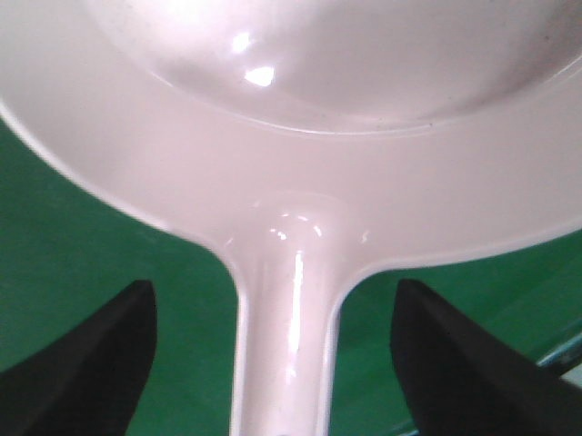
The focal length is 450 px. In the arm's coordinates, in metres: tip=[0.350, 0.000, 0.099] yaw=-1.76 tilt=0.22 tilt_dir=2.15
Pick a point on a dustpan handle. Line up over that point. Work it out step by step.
Dustpan handle: at (286, 345)
Where the gripper would land: (281, 295)
Error right in the picture ≈ 0.002 m
Error up in the picture ≈ -0.015 m
Picture right, in the arm's axes = (cos(yaw), sin(yaw)) = (cos(-1.76), sin(-1.76)) = (-0.188, -0.982)
Picture up, in the arm's axes = (-sin(yaw), cos(yaw)) = (0.982, -0.188)
Move = error right × picture right + error up × picture up = 0.002 × (-0.188, -0.982) + (-0.015) × (0.982, -0.188) = (-0.015, 0.001) m
Goal = tip + move = (0.350, 0.000) + (-0.015, 0.001) = (0.335, 0.001) m
Distance to move = √((-0.015)² + 0.001²) = 0.015 m
Lined up before the move (within 0.02 m)? 0.015 < 0.02, so yes
